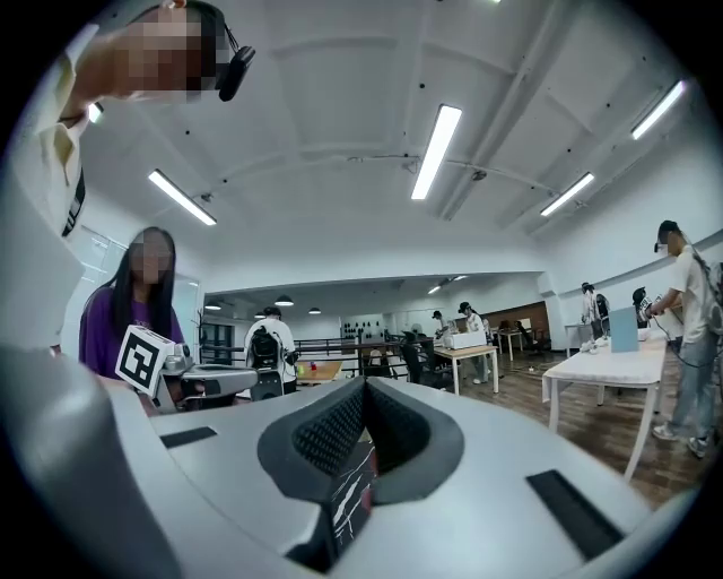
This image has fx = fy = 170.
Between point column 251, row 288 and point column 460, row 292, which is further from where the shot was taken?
Point column 460, row 292.
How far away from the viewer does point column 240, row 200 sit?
2.77 metres.
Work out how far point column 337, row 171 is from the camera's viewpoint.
2.55 metres.
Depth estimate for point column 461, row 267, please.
3.32 metres.
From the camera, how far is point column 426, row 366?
2.66 metres.
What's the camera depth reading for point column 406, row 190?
2.99 metres.
